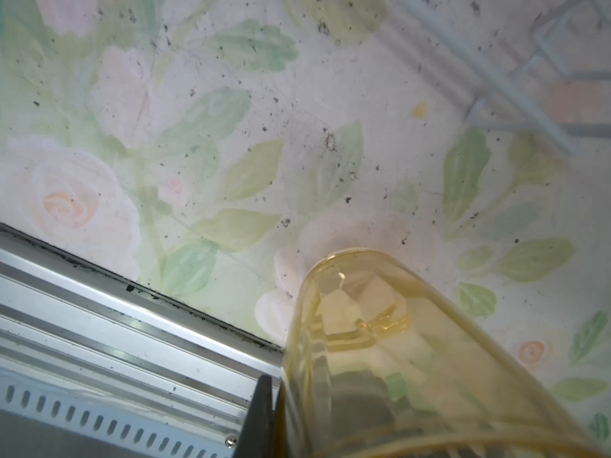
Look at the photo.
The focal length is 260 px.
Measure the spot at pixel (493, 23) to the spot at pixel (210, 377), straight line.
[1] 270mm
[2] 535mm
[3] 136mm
1
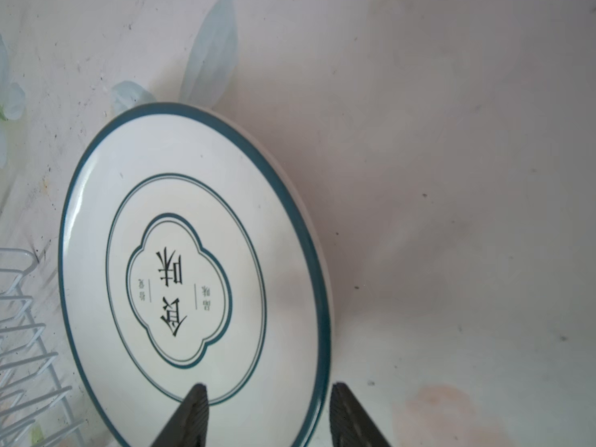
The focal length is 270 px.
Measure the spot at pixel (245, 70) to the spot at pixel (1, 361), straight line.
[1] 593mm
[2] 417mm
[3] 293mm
2
